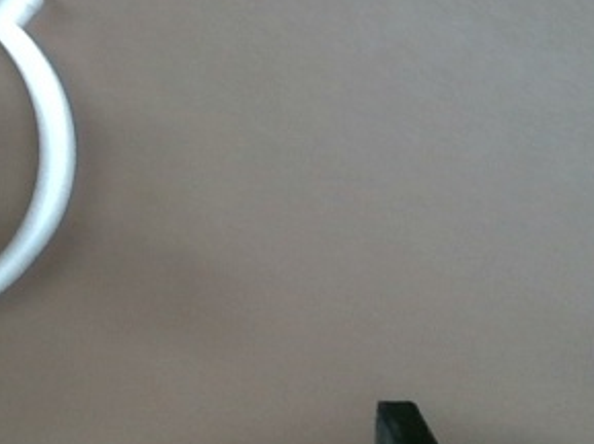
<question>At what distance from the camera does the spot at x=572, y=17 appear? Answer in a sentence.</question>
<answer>The depth is 38.5 cm.</answer>
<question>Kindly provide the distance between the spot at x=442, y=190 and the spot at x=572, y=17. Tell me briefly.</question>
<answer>10.1 cm or so.</answer>
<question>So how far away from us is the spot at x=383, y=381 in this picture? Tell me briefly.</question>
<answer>41.1 cm, roughly.</answer>
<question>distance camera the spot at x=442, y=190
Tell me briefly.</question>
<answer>Looks like 39.5 cm.</answer>
